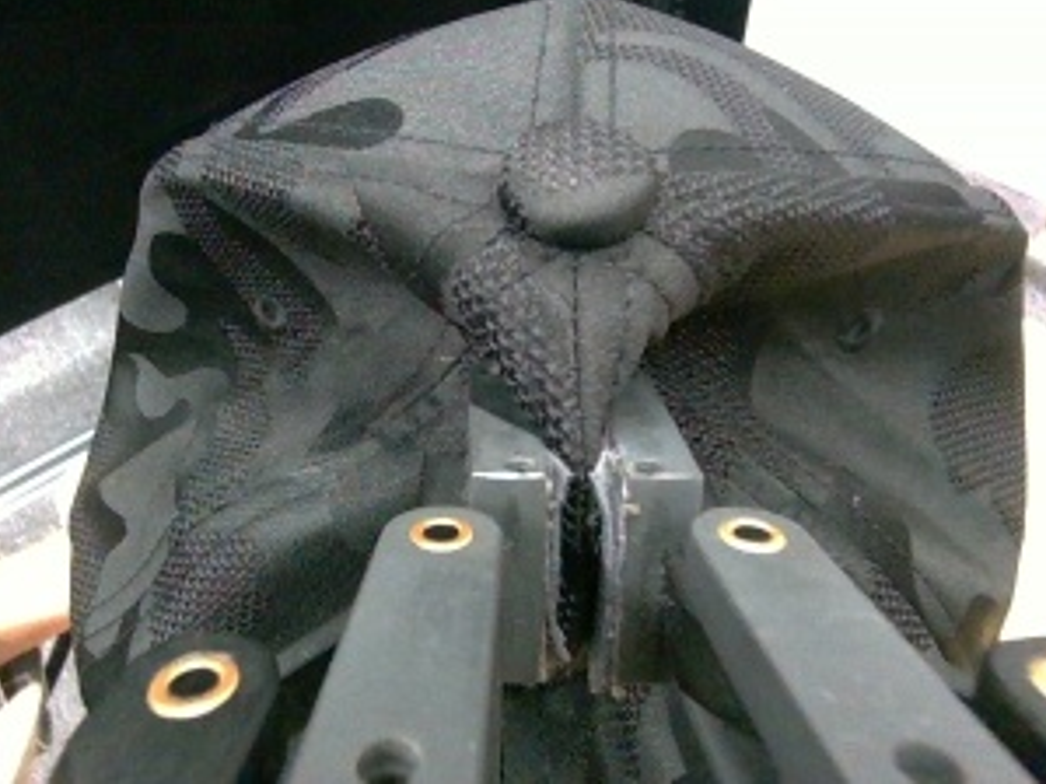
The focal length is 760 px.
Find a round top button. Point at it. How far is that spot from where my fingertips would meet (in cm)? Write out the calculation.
Where the fingertips would meet: pixel (545, 407), depth ≈ 11.2 cm
Round top button: pixel (582, 169), depth ≈ 9.5 cm
Forward = object depth - fingertip depth = 9.5 - 11.2 = -1.7 cm
Right of the fingertips ≈ 0.3 cm
Down from the fingertips ≈ -3.1 cm
Total distance = sqrt(forward^2 + right^2 + down^2) = sqrt((-1.7)^2 + 0.3^2 + (-3.1)^2) = 3.5 cm
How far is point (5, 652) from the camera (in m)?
0.356
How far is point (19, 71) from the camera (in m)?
1.175
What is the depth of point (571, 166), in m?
0.095
